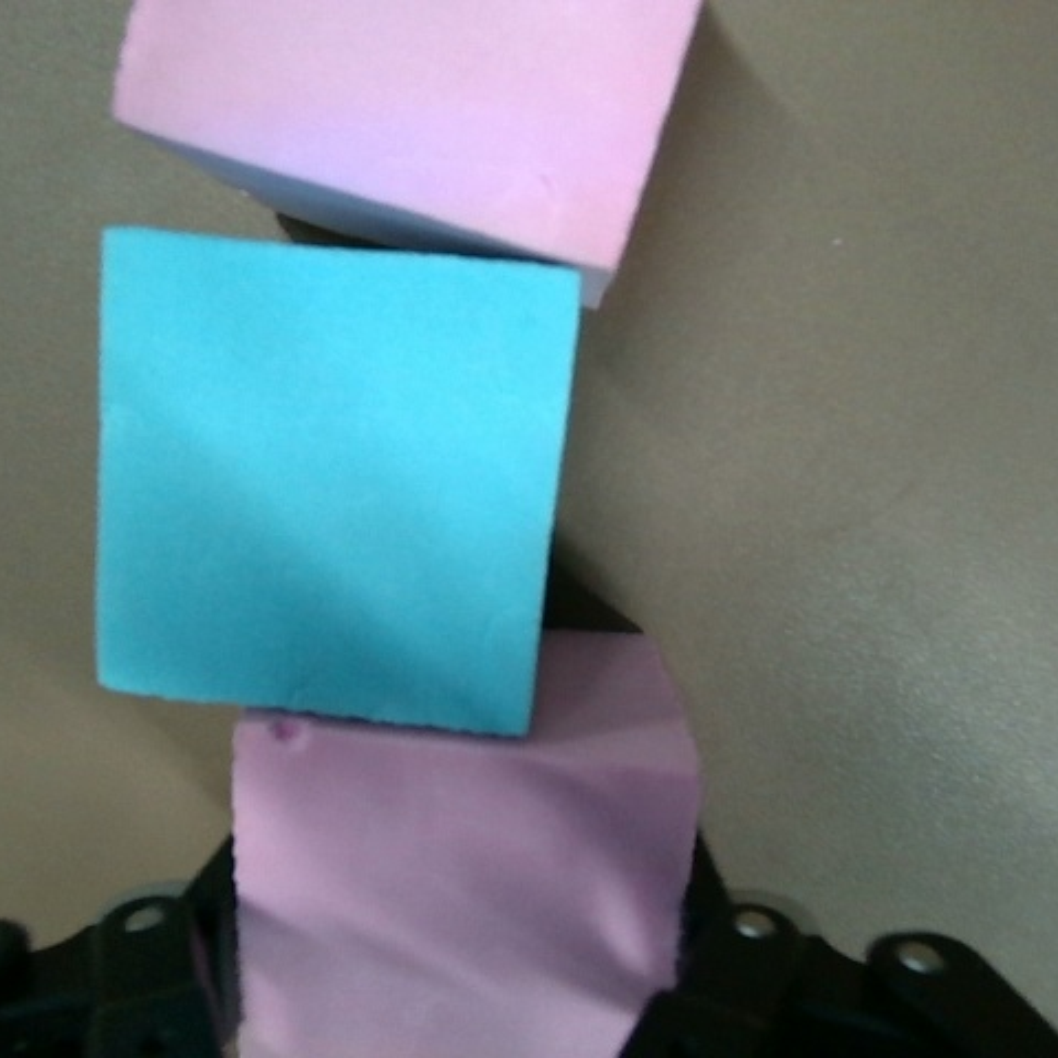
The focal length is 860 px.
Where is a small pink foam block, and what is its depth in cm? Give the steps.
Pixel: (455, 893)
Endpoints: (236, 845), (693, 845)
Size in pixels = 693 − 236 = 457 px
Actual size ≈ 6.2 cm
Depth = focal length × actual size ÷ size in pixels = 860 × 6.2 ÷ 457 = 11.7 cm
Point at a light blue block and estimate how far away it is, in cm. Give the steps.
Pixel: (331, 441)
Endpoints: (304, 710), (344, 249)
Size in pixels = √((344 − 304)² + (710 − 249)²) = 463 px
Actual size ≈ 6.0 cm
Depth = focal length × actual size ÷ size in pixels = 860 × 6.0 ÷ 463 = 11.1 cm
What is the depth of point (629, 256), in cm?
15.8
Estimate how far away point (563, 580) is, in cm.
17.0
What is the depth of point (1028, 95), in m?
0.151
